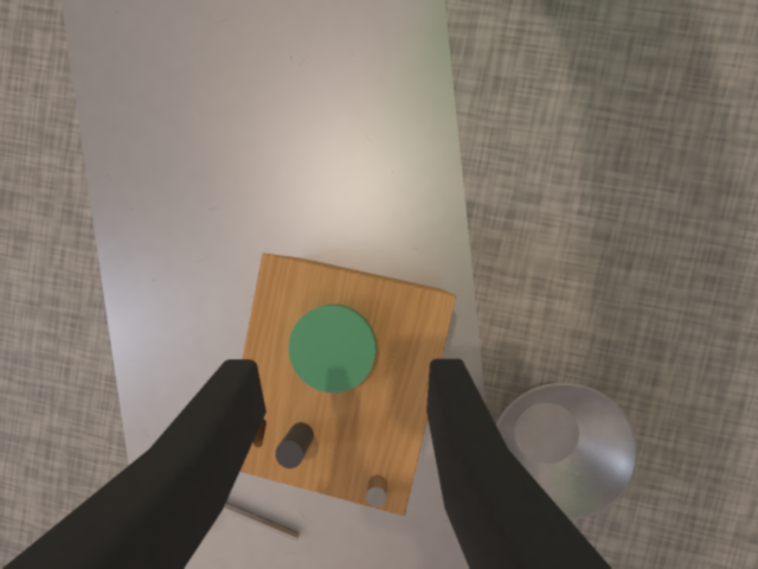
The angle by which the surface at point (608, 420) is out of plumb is 43 degrees.
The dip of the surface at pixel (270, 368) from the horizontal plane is 0 degrees.
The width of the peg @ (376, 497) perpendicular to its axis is 1.0 centimeters.
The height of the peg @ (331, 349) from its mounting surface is 0.8 centimeters.
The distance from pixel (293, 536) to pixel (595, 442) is 22.6 centimeters.
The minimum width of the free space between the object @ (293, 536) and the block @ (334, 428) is 7.7 centimeters.
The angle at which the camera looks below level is 85 degrees.
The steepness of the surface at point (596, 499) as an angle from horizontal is 54 degrees.
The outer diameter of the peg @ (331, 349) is 4.4 centimeters.
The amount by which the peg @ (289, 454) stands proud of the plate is 1.8 centimeters.
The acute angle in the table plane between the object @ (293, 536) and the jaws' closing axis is 20 degrees.
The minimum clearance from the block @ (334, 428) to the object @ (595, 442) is 4.9 centimeters.
